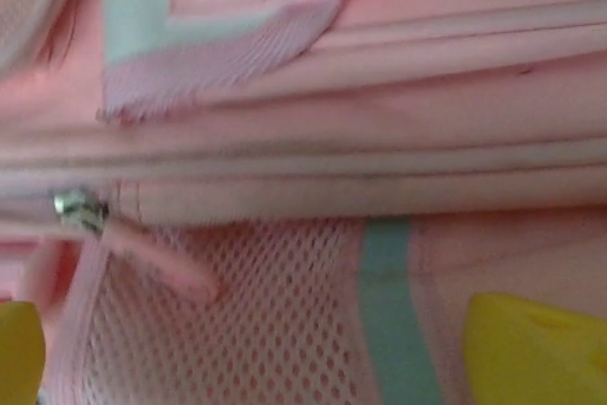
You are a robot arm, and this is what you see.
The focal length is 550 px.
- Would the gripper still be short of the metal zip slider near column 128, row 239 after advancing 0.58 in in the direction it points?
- yes
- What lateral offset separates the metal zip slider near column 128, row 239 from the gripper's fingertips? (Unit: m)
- 0.026 m left
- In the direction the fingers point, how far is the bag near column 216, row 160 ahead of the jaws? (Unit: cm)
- 3.8 cm
